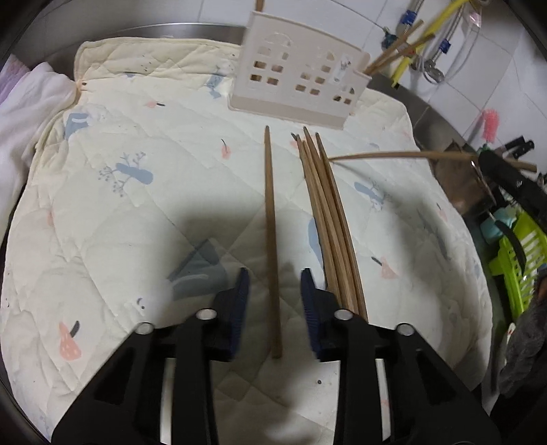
<question>What's the distance from my viewpoint to the quilted cloth seen at (137,212) in centimeters?</question>
<answer>~13.9 cm</answer>
<question>Q: distance between the single wooden chopstick seen at (272,239) and the surface at (344,198) in centimeters?</question>
<answer>~10.2 cm</answer>
<question>Which lies at the greater depth: the single wooden chopstick seen at (272,239) or the surface at (234,87)?</question>
<answer>the surface at (234,87)</answer>
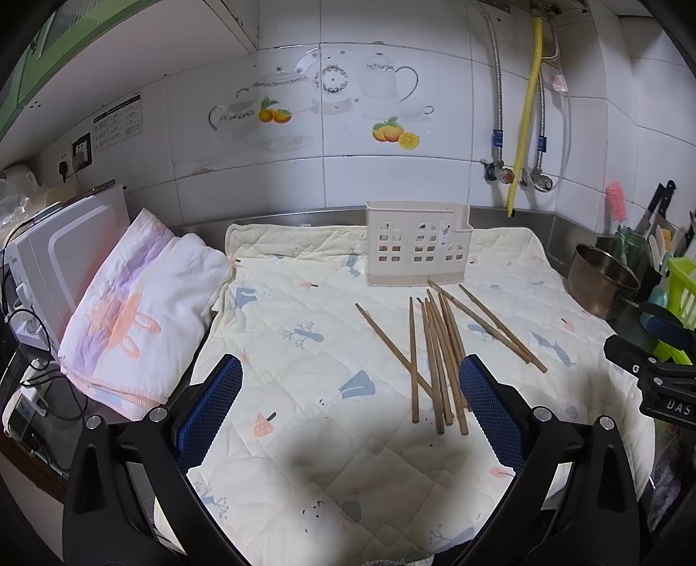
<question>What's the distance from my viewpoint to the beige perforated utensil holder seen at (418,250) in centimeters?</question>
<answer>~45.2 cm</answer>
<question>Q: distance between the folded towel seen at (131,313) and the cream quilted mat seen at (305,392) in centimeters?</question>
<answer>~27.8 cm</answer>
<question>Which lies at the greater depth: the folded towel seen at (131,313) or the surface at (550,322)?</question>
<answer>the surface at (550,322)</answer>
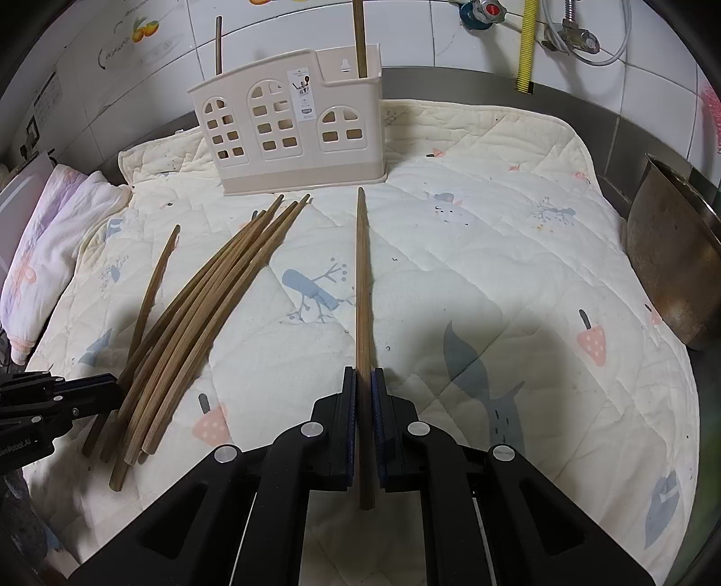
<question>What's the distance from my viewpoint to the surface at (484,191) in centimeters?</question>
<answer>~23.1 cm</answer>
<question>Q: distance between the single chopstick seen at (362,280) and the holder seen at (288,131) in centimeters?</question>
<answer>~17.0 cm</answer>
<question>Which lies at the greater depth: the surface at (367,418) or the single chopstick seen at (362,280)?</question>
<answer>the single chopstick seen at (362,280)</answer>
